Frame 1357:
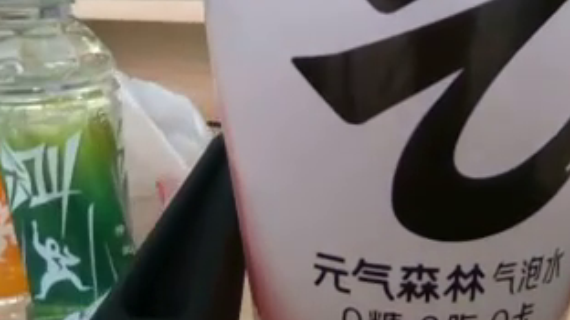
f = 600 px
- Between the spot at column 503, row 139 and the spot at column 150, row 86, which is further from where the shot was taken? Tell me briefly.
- Farther: the spot at column 150, row 86
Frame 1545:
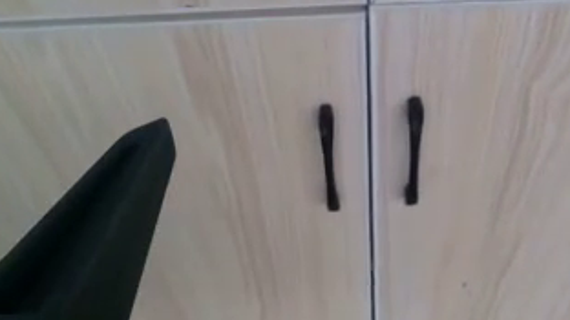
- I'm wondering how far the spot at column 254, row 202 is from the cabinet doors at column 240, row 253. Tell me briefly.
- Close to 104 mm.
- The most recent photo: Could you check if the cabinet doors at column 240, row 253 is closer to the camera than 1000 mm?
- yes
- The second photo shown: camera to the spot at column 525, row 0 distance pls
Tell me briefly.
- 424 mm, roughly.
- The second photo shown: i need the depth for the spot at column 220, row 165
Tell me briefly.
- Estimated at 582 mm.
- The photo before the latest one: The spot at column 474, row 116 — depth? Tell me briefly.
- Somewhere near 67 mm.
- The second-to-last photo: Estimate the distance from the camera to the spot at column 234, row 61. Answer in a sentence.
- The spot at column 234, row 61 sits about 76 mm away.
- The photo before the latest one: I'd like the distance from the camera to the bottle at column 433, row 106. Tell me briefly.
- Approximately 67 mm.
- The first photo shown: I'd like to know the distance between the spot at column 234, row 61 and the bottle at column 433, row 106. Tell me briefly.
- Approximately 26 mm.
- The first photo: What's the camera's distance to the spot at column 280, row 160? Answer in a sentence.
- Its depth is about 78 mm.
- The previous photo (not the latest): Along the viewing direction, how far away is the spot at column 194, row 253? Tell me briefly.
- Roughly 91 mm.
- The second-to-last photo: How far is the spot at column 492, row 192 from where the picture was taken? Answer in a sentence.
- The camera is 72 mm from the spot at column 492, row 192.
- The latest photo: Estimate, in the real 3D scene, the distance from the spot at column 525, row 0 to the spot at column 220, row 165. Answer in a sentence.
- They're about 310 mm apart.
